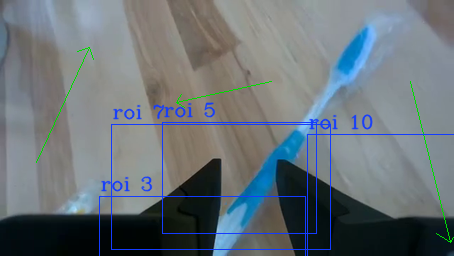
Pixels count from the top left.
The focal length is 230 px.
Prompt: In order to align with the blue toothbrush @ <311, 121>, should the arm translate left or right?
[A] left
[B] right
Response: B

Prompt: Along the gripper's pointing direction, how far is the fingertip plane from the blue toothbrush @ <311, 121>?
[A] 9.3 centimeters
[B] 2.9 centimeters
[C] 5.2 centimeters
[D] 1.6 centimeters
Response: B

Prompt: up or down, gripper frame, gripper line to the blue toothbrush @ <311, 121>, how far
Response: 1.3 centimeters up

